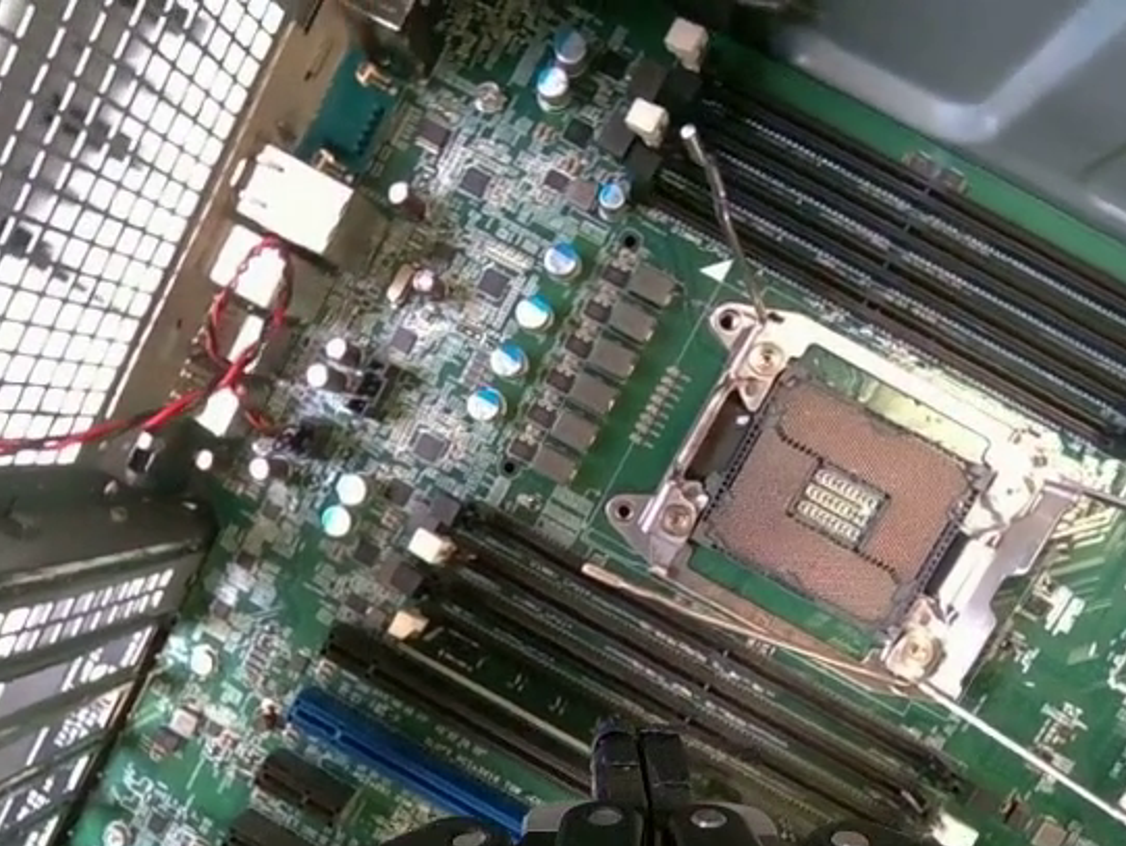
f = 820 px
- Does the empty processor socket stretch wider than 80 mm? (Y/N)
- N
